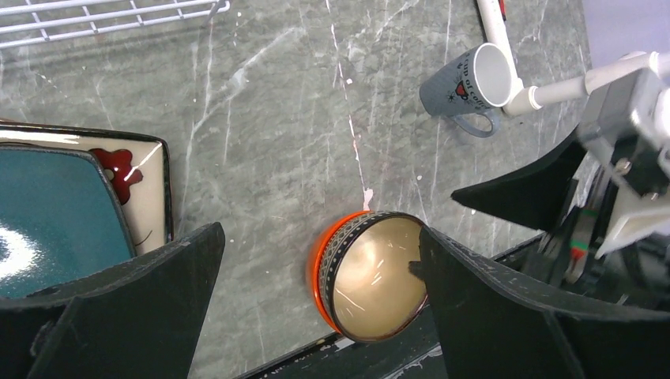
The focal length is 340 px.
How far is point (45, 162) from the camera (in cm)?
19.8
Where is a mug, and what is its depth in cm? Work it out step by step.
Position in the image: (468, 88)
Endpoints: (440, 69), (508, 101)
Size in the image = √((508 - 440)² + (101 - 69)²) = 75 px
Real size ≈ 8.3 cm
Distance = focal length × real size / size in the image = 340 × 8.3 / 75 = 37.6 cm
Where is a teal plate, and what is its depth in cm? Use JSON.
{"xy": [63, 228], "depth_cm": 20.1}
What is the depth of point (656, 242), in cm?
18.1
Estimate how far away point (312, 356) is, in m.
0.33
